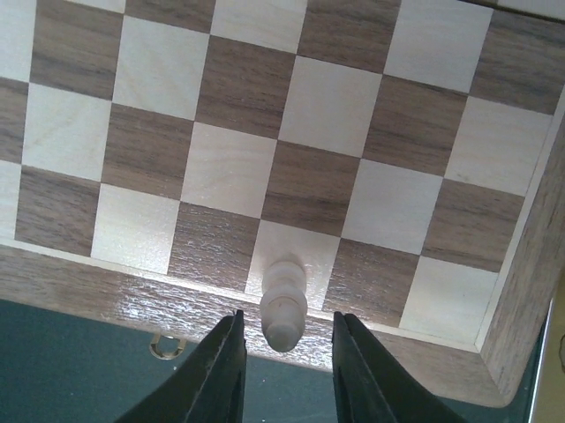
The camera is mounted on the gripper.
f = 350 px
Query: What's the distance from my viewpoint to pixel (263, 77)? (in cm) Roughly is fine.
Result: 12 cm.
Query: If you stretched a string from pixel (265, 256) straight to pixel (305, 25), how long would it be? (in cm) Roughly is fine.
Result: 8 cm.
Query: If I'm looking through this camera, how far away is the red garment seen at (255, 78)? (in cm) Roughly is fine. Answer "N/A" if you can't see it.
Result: N/A
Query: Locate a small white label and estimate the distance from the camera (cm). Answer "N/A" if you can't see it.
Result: N/A
